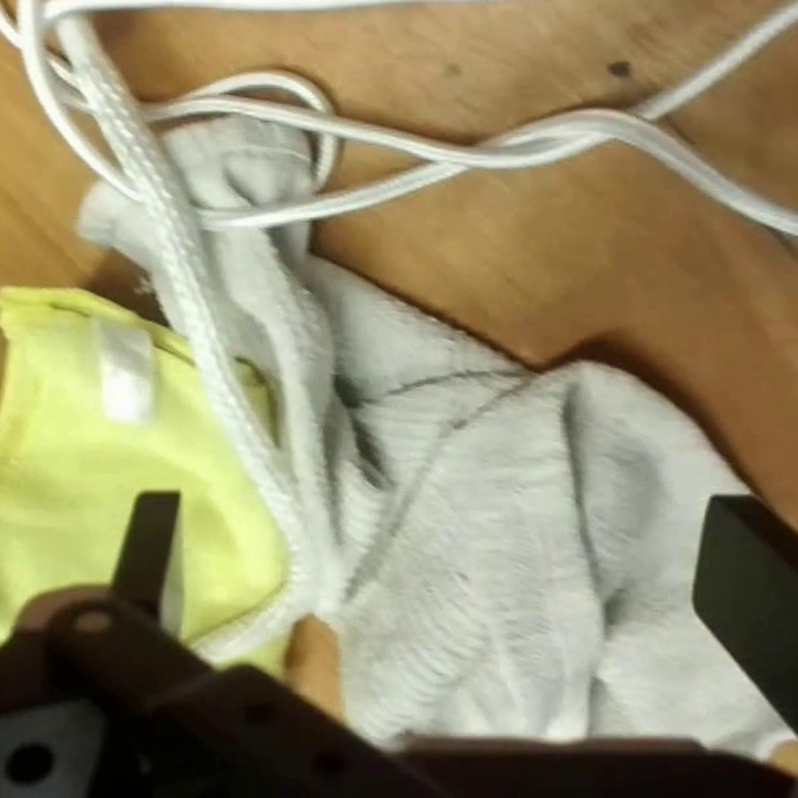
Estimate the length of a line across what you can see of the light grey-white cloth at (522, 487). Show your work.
True span ≈ 12.8 cm
Endpoints: (318, 523), (717, 454)
Span in the image = sqrt((717 - 318)^2 + (523 - 454)^2) = 405 px
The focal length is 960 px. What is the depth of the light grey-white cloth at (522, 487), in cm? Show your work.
Distance from the camera = focal length * true span / span in the image = 960 * 12.8 / 405 = 30.3 cm
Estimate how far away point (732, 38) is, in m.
0.256
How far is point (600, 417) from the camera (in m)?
0.292
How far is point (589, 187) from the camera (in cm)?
28.9
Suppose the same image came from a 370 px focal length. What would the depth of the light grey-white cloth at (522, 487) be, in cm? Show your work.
Distance from the camera = focal length * true span / span in the image = 370 * 12.8 / 405 = 11.7 cm
